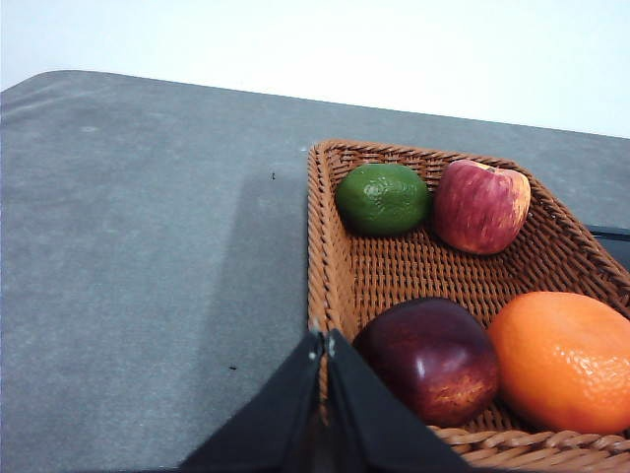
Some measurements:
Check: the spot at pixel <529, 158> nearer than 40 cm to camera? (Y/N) N.
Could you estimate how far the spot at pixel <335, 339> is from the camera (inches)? 4.7 in.
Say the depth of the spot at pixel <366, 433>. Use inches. 3.0 in.
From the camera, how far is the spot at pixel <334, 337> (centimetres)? 11.9 cm.
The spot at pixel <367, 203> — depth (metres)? 0.338 m.
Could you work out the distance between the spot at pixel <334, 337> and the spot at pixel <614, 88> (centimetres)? 79.3 cm.
